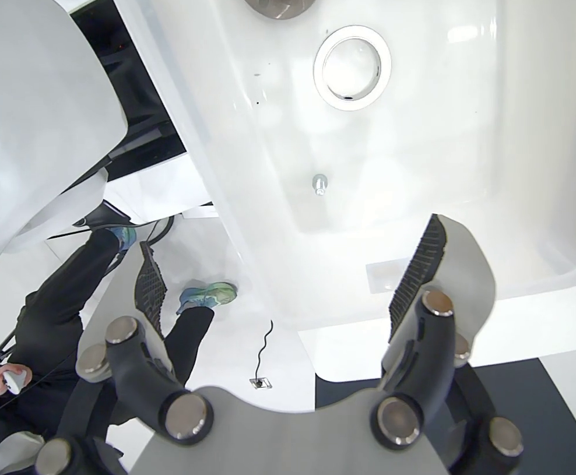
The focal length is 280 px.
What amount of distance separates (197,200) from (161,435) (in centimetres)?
69.2

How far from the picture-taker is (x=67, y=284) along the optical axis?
0.84m

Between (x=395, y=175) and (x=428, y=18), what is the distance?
0.11 metres

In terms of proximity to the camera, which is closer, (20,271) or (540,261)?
(540,261)

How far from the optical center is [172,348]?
3.372 feet

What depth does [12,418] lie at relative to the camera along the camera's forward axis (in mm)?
770

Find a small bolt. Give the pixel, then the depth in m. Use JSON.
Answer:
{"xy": [319, 185], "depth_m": 0.233}

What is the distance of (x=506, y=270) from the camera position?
17.6 cm

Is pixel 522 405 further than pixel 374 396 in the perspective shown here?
Yes

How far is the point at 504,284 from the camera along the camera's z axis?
6.56 inches

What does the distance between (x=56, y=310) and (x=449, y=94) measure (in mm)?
1062

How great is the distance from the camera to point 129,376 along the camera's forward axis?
7.0 cm

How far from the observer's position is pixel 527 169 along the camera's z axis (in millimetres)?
212

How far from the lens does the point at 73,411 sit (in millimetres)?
72

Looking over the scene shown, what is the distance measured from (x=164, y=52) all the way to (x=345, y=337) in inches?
13.16

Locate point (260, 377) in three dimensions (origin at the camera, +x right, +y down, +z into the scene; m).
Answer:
(-0.190, 0.909, 1.818)

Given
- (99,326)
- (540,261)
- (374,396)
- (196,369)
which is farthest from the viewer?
(196,369)

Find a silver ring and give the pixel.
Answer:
(353,67)

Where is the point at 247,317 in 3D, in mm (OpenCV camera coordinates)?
(-224, 418, 1468)
